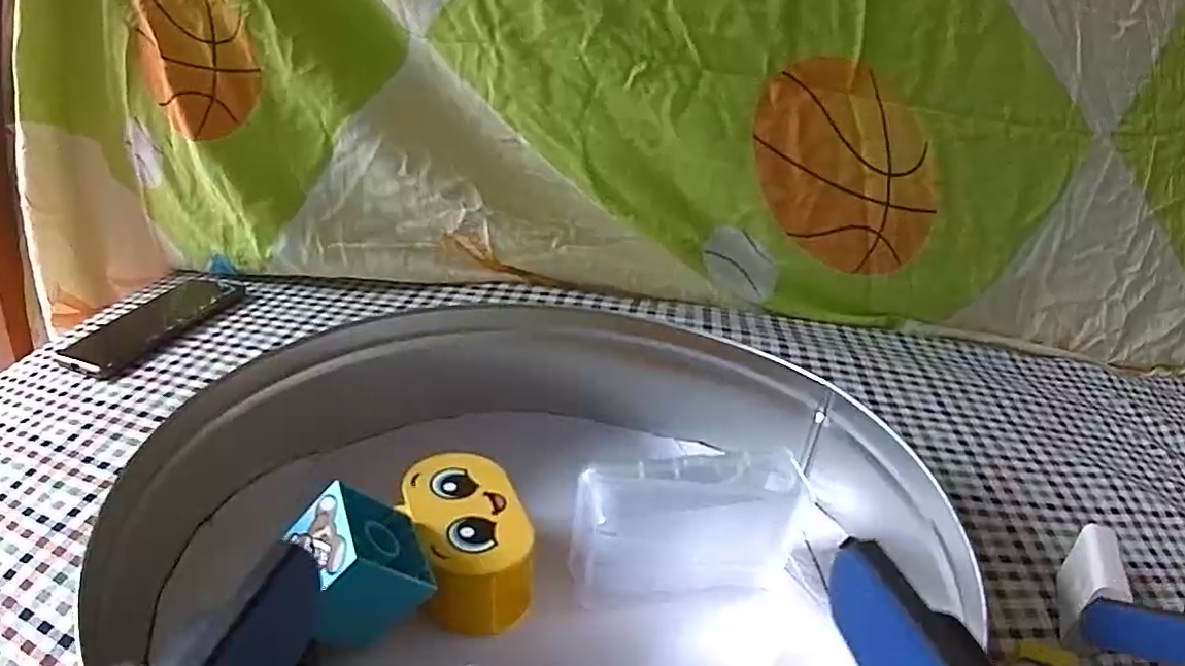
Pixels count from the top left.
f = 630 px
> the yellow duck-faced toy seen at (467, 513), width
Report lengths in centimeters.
3.6 centimeters
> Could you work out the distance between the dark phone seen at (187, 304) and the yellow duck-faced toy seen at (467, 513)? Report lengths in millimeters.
362 millimeters
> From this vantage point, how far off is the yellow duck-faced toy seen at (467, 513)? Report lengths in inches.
8.0 inches
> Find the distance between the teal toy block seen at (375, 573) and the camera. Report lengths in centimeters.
16.1 centimeters
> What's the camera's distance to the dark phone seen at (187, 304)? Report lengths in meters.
0.427 meters
